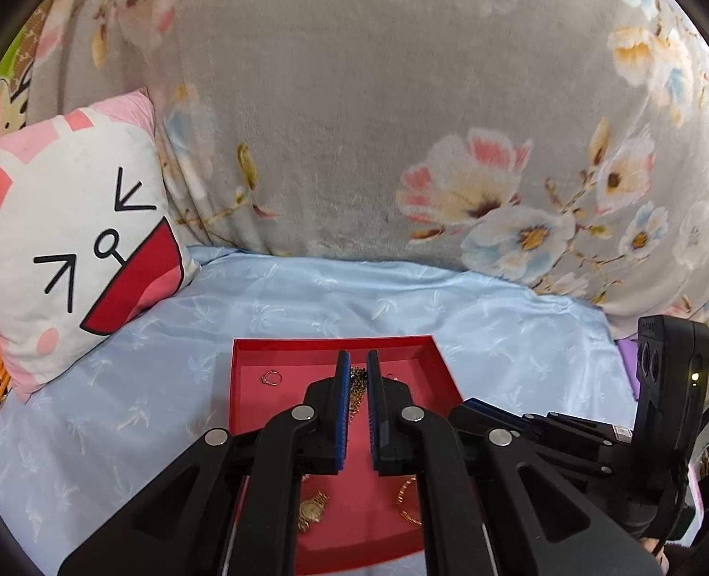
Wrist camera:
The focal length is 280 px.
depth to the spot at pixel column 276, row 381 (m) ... 0.31
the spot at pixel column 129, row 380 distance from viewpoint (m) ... 0.24
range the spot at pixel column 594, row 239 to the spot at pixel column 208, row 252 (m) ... 0.72
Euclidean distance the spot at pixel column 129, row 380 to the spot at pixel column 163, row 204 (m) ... 0.24
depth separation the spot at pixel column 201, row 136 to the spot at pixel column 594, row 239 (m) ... 0.09
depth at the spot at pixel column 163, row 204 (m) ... 0.32
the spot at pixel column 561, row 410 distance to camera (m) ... 0.32
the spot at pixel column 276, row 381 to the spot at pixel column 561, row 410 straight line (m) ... 0.42
